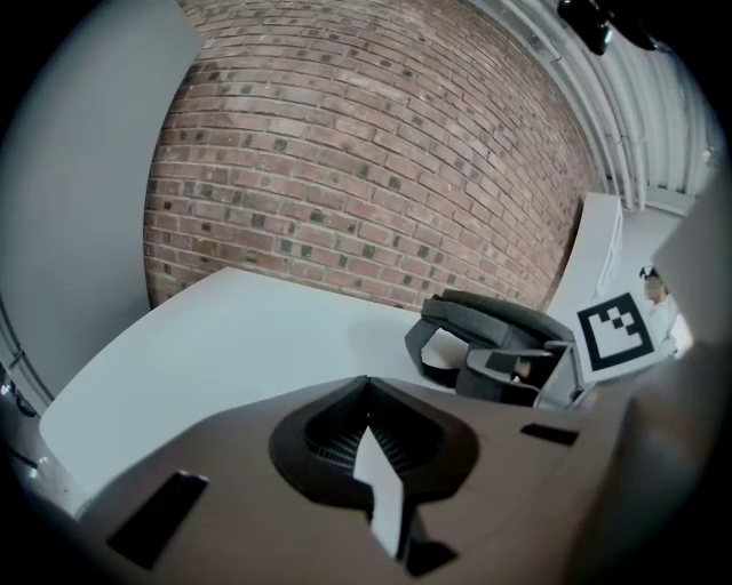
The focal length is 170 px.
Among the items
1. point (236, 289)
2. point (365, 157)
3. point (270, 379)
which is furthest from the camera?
point (365, 157)

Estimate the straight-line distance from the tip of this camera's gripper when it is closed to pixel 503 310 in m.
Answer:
0.205

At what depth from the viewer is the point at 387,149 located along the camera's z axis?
1.442ft

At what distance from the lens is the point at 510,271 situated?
0.727m

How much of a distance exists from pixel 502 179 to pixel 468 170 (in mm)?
199

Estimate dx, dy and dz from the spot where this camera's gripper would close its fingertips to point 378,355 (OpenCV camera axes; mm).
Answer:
(23, 90, 263)

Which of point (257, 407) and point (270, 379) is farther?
point (270, 379)

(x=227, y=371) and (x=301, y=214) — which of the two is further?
(x=301, y=214)

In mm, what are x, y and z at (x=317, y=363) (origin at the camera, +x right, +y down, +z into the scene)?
(-85, 131, 296)

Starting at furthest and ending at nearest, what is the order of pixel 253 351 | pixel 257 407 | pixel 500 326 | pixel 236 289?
pixel 236 289, pixel 253 351, pixel 500 326, pixel 257 407

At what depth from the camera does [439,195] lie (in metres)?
0.526

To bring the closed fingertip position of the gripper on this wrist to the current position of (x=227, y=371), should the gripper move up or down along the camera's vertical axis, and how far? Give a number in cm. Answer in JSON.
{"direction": "down", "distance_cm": 6.8}

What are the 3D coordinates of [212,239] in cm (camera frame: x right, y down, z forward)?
(-49.3, -17.3, 44.3)

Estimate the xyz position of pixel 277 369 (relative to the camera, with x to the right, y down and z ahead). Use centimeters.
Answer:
(-14.2, 12.8, 25.4)

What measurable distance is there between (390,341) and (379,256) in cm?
28.5

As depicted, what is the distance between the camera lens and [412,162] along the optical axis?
46.8 cm

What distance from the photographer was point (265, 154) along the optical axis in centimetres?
38.4

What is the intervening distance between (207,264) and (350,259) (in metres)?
0.499

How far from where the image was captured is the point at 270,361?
261 millimetres

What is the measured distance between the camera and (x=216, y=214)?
0.417m

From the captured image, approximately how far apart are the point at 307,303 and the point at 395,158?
0.518 m

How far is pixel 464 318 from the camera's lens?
223 mm

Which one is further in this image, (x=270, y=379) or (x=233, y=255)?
(x=233, y=255)

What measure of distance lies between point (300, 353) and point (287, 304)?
17.5 cm

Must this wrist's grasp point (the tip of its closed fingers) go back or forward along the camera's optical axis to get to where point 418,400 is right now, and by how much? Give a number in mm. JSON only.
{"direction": "back", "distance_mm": 38}

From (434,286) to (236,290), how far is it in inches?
26.67

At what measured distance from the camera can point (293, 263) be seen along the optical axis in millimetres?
532
